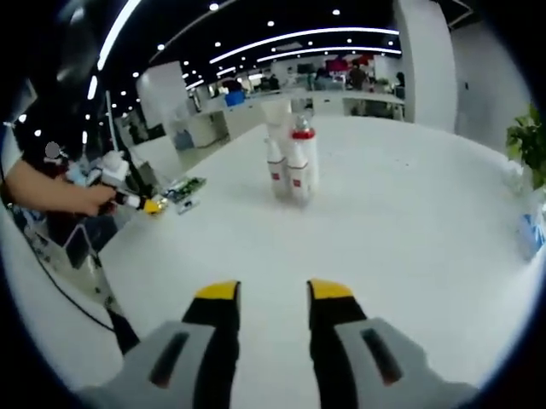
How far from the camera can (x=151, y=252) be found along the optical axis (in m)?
0.297

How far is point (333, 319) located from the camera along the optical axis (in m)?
0.068

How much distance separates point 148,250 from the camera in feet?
0.999

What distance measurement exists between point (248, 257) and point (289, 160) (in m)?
0.167

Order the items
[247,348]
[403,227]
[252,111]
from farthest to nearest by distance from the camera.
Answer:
[252,111] → [403,227] → [247,348]

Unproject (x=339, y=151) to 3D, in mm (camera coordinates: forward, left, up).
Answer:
(494, -197, 152)

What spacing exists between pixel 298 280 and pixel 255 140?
63.8 centimetres

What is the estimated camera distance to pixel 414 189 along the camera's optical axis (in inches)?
11.74

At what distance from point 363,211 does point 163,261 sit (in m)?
0.376

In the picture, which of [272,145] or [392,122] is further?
[392,122]

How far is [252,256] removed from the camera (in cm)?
26.0

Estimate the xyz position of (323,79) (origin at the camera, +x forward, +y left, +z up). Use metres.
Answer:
(3.106, -1.076, 2.664)

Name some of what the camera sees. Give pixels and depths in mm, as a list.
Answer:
- flat packs [183, 189]: 485 mm

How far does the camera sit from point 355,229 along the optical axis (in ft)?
0.851

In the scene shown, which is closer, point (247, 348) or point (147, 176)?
point (247, 348)

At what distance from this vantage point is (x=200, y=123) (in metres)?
3.216

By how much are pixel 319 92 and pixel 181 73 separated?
3.592 m

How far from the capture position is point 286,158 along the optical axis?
30.7cm
